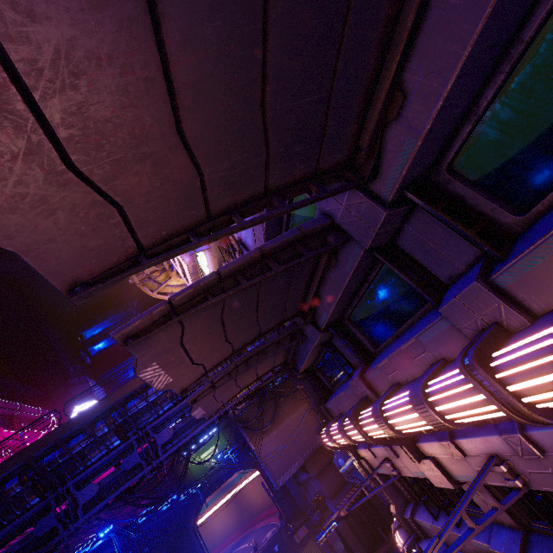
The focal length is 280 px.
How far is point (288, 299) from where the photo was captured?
7098 mm

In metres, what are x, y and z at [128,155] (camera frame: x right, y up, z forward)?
(-1.21, 0.99, 2.25)

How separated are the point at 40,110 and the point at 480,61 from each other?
12.8 feet

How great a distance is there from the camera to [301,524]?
38969 millimetres

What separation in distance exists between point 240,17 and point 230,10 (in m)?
0.10

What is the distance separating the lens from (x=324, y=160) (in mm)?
3867

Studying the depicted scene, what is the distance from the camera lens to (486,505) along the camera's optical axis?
6.76 meters

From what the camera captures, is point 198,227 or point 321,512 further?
point 321,512

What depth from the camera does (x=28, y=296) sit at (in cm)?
6194

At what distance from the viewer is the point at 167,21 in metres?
1.83

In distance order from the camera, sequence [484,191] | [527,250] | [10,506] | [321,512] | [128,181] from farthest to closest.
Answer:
1. [321,512]
2. [10,506]
3. [484,191]
4. [527,250]
5. [128,181]

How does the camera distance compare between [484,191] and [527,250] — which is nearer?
[527,250]

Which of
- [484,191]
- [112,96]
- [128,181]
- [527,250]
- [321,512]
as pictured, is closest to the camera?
[112,96]

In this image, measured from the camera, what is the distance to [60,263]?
8.17 feet

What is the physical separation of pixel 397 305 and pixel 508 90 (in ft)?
13.7

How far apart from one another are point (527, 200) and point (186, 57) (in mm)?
4097

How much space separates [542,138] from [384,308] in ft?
14.1

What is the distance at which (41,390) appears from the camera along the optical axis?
5716 cm

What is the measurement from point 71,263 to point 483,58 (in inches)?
178

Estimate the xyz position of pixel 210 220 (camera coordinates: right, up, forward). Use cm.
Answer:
(-81, 68, 338)

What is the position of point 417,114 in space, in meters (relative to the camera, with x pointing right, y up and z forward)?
(1.69, 1.94, 3.30)

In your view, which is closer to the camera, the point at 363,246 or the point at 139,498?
the point at 363,246

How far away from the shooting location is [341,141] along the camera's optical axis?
3.75m
